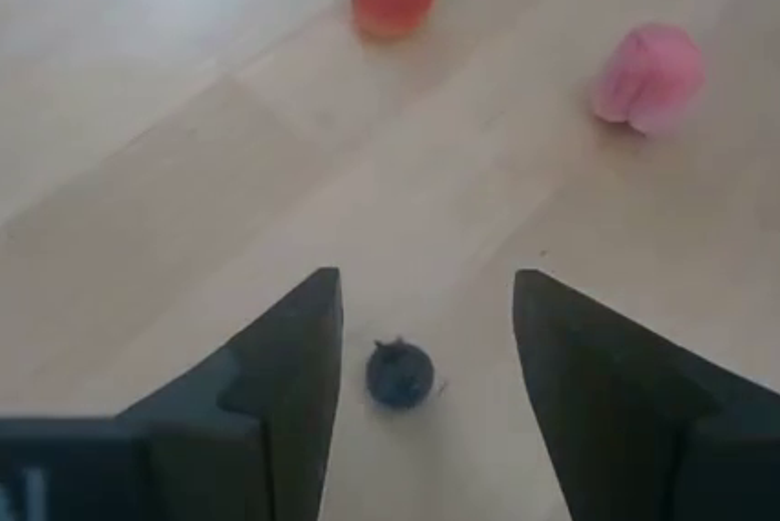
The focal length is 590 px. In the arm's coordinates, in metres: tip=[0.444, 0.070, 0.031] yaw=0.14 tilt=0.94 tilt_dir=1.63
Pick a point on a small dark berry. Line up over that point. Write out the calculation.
Small dark berry: pixel (399, 372)
Where the gripper would land: (389, 368)
Error right in the image ≈ 0.003 m
Error up in the image ≈ 0.000 m
Image right, in the arm's axes = (cos(yaw), sin(yaw)) = (cos(0.14), sin(0.14)) = (0.990, 0.140)
Image up, in the arm's axes = (-sin(yaw), cos(yaw)) = (-0.140, 0.990)
Move = error right × image right + error up × image up = 0.003 × (0.990, 0.140) + 0.000 × (-0.140, 0.990) = (0.003, 0.000) m
Goal = tip + move = (0.444, 0.070) + (0.003, 0.000) = (0.447, 0.070) m
Length of the move = √(0.003² + 0.000²) = 0.003 m
Lined up to begin with (within 0.02 m)? 0.003 < 0.02, so yes
